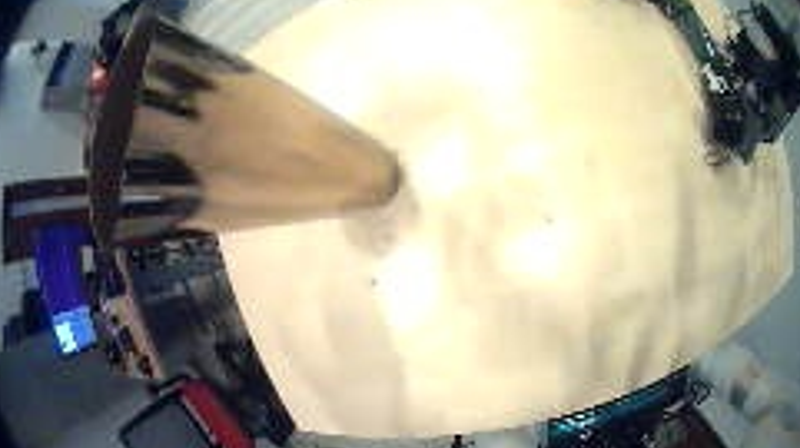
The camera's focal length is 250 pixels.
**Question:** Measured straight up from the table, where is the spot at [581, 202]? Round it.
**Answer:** It's 0 cm up.

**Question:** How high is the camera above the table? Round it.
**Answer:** It's 31 cm up.

